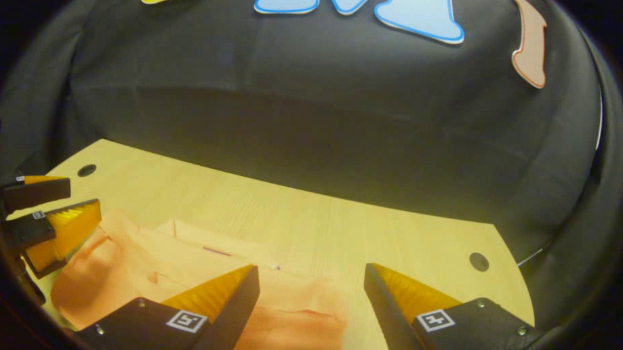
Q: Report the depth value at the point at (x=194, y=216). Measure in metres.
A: 0.291
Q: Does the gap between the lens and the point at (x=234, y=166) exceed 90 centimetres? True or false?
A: False.
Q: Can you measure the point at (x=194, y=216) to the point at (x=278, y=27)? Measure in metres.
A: 0.362
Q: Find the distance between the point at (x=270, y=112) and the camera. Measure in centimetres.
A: 33.9
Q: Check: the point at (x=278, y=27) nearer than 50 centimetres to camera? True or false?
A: True.
